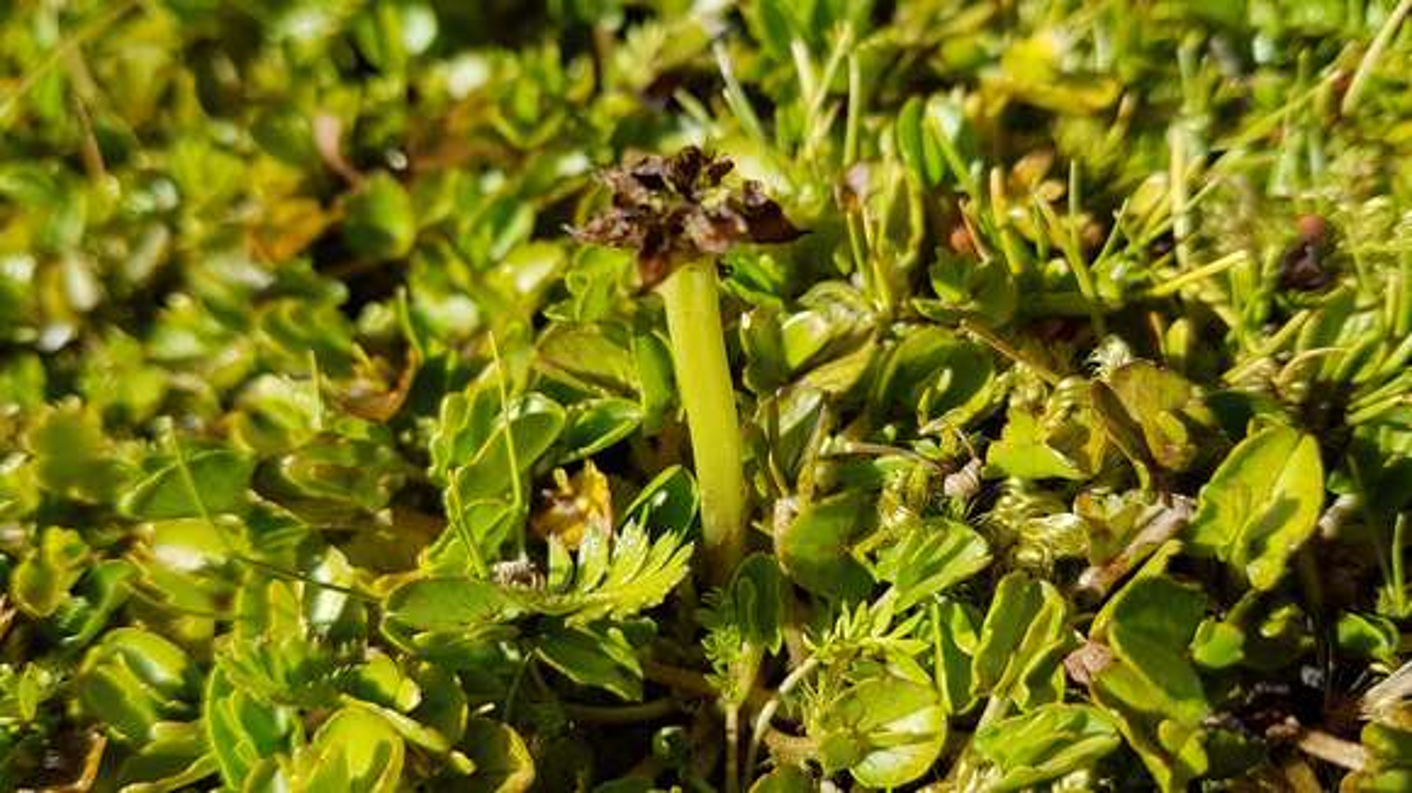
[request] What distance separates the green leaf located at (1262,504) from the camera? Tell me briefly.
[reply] The depth of the green leaf located at (1262,504) is 5.6 inches.
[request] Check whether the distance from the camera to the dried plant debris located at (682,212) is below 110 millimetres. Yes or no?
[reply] no
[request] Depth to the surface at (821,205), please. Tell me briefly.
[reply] The camera is separated from the surface at (821,205) by 6.5 inches.
